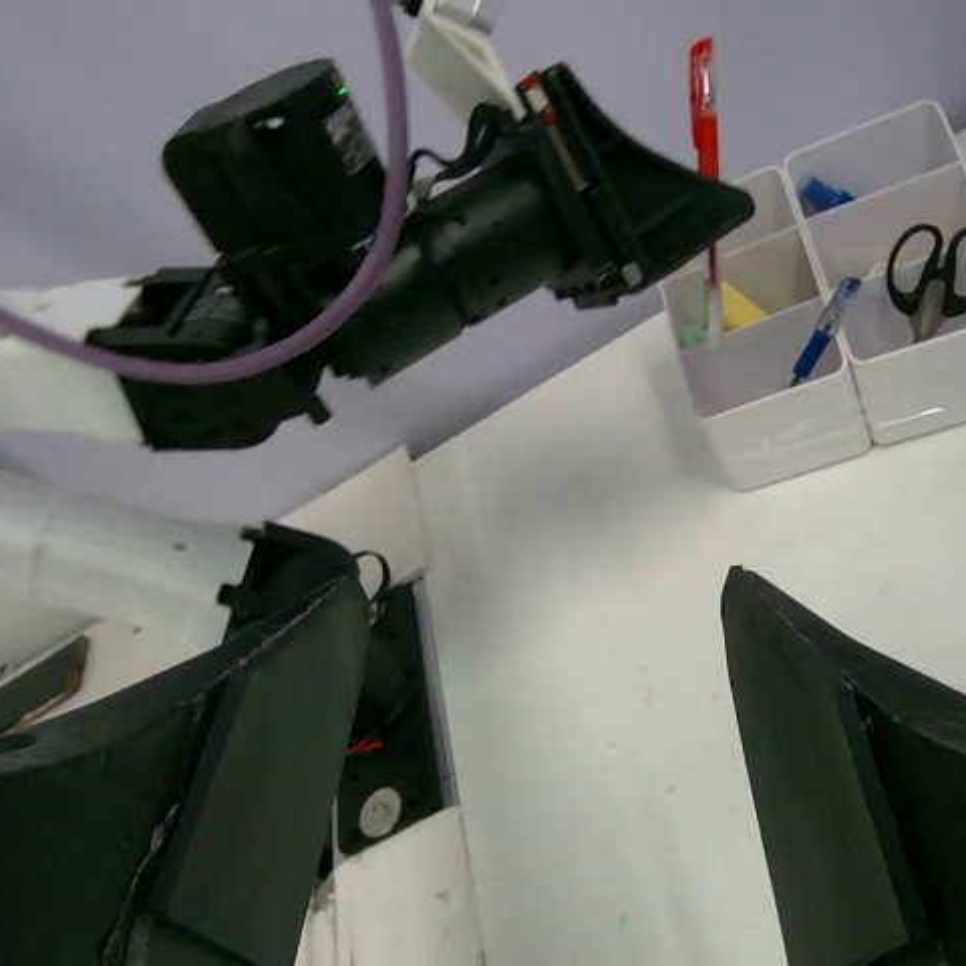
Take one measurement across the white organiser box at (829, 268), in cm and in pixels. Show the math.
True span ≈ 19.5 cm
Opposite edges: (791, 155), (888, 443)
Span in the image = √((888 − 791)² + (443 − 155)²) = 304 px
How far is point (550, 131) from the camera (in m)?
0.320
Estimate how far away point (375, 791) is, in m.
0.487
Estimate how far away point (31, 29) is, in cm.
51.1
